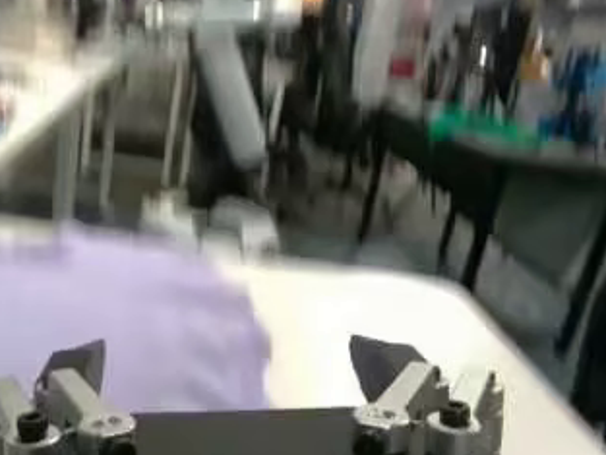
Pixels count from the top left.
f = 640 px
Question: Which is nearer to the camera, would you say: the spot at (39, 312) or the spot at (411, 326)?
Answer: the spot at (39, 312)

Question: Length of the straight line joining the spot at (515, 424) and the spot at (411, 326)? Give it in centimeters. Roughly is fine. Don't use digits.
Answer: fourteen centimetres

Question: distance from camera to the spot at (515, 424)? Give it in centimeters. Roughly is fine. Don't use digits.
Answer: forty-eight centimetres

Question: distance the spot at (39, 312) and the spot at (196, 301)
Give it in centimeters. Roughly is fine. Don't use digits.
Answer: thirteen centimetres

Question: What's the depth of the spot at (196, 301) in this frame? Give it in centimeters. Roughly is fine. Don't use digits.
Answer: fifty-five centimetres

